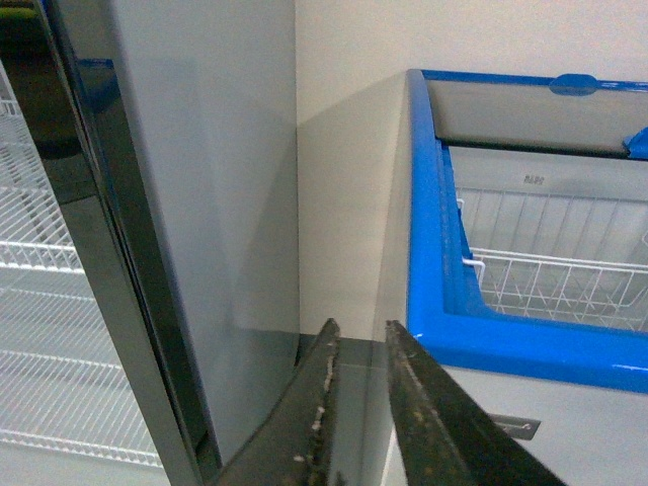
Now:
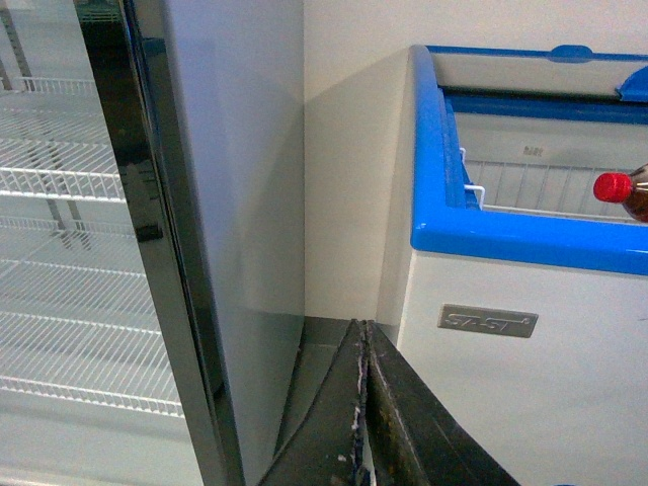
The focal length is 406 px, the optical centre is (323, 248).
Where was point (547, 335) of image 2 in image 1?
[549, 439]
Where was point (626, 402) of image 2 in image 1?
out of view
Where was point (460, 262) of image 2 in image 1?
[458, 373]
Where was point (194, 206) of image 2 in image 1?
[174, 293]
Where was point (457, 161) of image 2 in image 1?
[455, 234]
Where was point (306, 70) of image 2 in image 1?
[298, 93]
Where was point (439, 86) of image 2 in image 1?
[437, 137]
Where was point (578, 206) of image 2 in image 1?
[579, 233]
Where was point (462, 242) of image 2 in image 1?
[461, 357]
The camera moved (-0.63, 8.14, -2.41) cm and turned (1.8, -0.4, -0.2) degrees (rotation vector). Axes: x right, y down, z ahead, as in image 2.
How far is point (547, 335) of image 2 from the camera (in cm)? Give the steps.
Same point in image 1: (549, 439)
Lens distortion: small
Without the rotation = (549, 439) rotated by (-1.8, 0.4, 0.2) degrees = (556, 456)
Shift in y = 456 - 335 = 121 px
Pixels from centre = 456 - 248 = 208 px
Depth = (focal length * move down - pixels from centre * move ahead) / shift = (406 * 8.14 - 208 * (-2.41)) / 121 = (3304.84 - (-501.28)) / 121 = 3806.12 / 121 = 31.5 cm
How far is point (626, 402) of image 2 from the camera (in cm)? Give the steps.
Same point in image 1: out of view, so can't triangulate
Depth: about 33.2 cm
